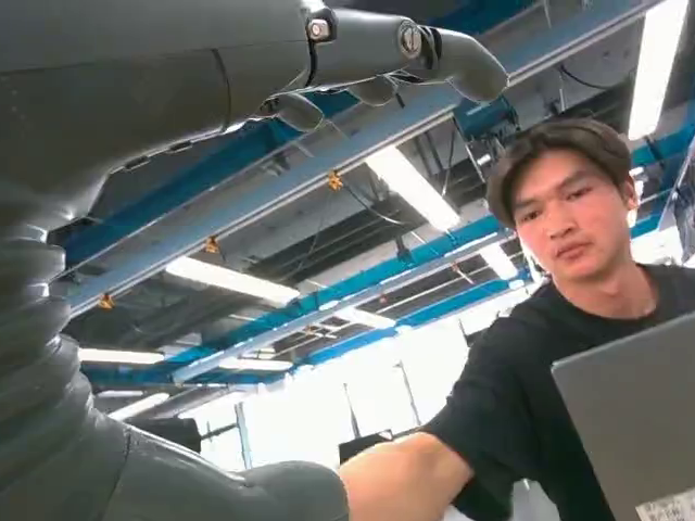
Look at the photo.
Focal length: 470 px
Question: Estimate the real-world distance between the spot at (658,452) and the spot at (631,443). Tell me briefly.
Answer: The distance is about 1.5 centimeters.

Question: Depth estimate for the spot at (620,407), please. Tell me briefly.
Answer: 26.8 centimeters from the camera.

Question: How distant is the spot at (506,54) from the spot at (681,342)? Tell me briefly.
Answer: Just about 248.8 centimeters.

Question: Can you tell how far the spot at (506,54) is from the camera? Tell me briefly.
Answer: About 238.3 centimeters.

